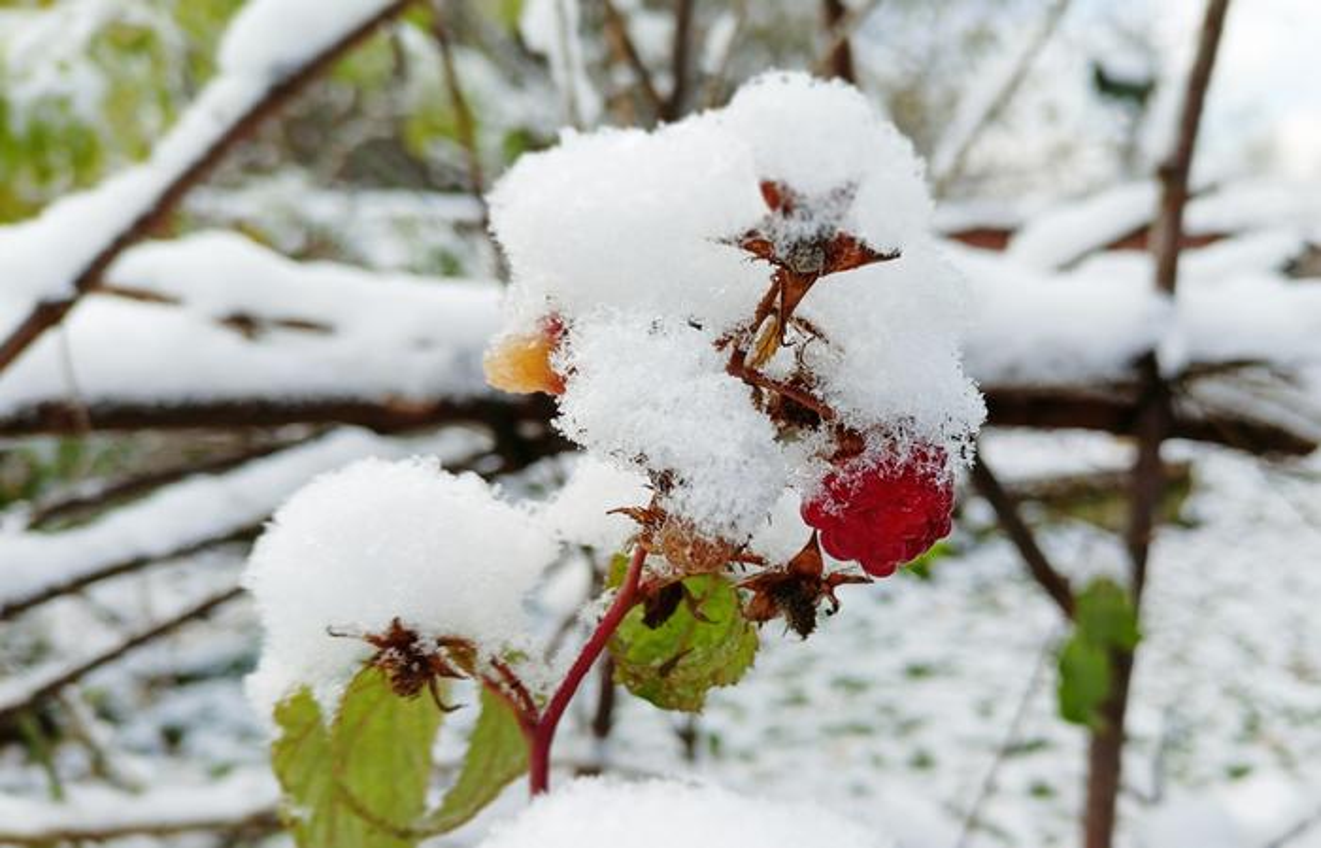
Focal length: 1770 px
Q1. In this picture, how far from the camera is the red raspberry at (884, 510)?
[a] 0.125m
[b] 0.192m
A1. b

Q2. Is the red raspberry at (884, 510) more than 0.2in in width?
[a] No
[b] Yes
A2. b

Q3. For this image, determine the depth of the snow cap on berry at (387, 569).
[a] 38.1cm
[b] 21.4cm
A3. b

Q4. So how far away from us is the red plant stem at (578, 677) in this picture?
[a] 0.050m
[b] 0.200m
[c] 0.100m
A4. b

